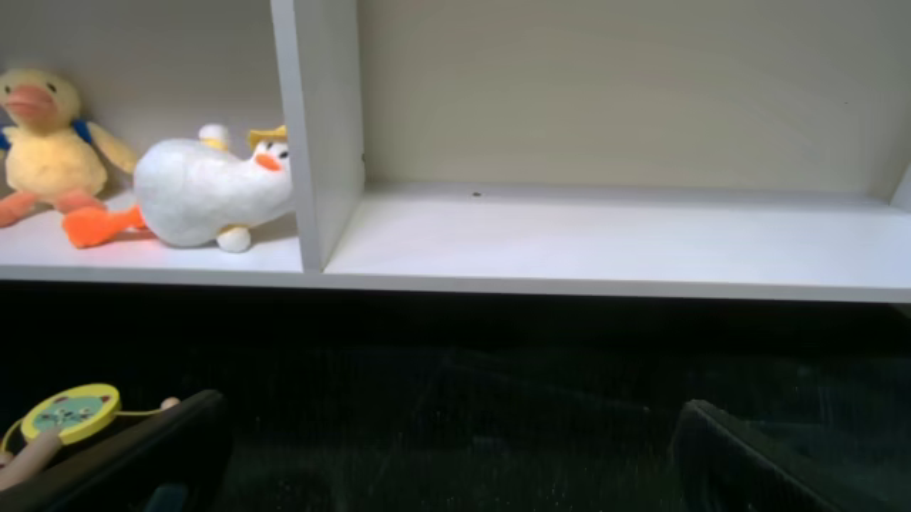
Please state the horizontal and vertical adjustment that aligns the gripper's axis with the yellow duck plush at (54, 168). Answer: 324 millimetres to the left / 37 millimetres down
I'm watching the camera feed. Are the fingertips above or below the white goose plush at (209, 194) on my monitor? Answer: below
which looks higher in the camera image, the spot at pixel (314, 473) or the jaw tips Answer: the jaw tips
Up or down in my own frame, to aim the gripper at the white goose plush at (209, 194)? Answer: down
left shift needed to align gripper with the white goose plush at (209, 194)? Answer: yes
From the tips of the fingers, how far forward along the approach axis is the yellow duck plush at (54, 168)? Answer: 281 millimetres
